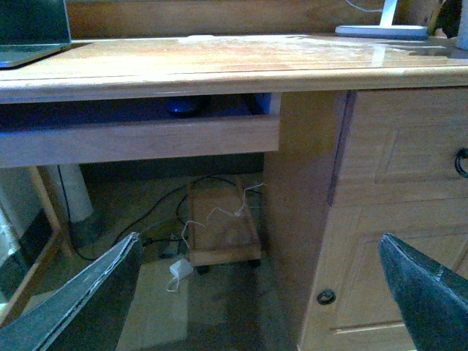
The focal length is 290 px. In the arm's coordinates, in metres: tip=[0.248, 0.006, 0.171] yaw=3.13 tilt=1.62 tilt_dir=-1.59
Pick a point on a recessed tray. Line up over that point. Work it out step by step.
Recessed tray: at (139, 140)
Going straight down, the gripper lands at: (257, 244)
Error right in the picture: about -0.129 m
Error up in the picture: about 0.269 m
Picture right, in the arm's axes = (cos(yaw), sin(yaw)) = (cos(3.13), sin(3.13)) = (-1.000, 0.012)
Picture up, in the arm's axes = (-sin(yaw), cos(yaw)) = (-0.012, -1.000)
Move = error right * picture right + error up * picture up = -0.129 * (-1.000, 0.012) + 0.269 * (-0.012, -1.000) = (0.126, -0.271) m
Goal = tip + move = (0.248, 0.006) + (0.126, -0.271) = (0.374, -0.265) m
Distance to move = sqrt(0.126^2 + (-0.271)^2) = 0.299 m
Already lined up (within 0.02 m)? 0.299 >= 0.02, so no
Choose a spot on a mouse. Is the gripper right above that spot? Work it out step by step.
Mouse: at (183, 107)
Going straight down, the gripper lands at: (257, 244)
Error right in the picture: about -0.072 m
Error up in the picture: about 0.290 m
Picture right, in the arm's axes = (cos(yaw), sin(yaw)) = (cos(3.13), sin(3.13)) = (-1.000, 0.012)
Picture up, in the arm's axes = (-sin(yaw), cos(yaw)) = (-0.012, -1.000)
Move = error right * picture right + error up * picture up = -0.072 * (-1.000, 0.012) + 0.290 * (-0.012, -1.000) = (0.069, -0.291) m
Goal = tip + move = (0.248, 0.006) + (0.069, -0.291) = (0.317, -0.285) m
Distance to move = sqrt(0.069^2 + (-0.291)^2) = 0.299 m
Lined up (within 0.02 m)? 0.299 >= 0.02, so no
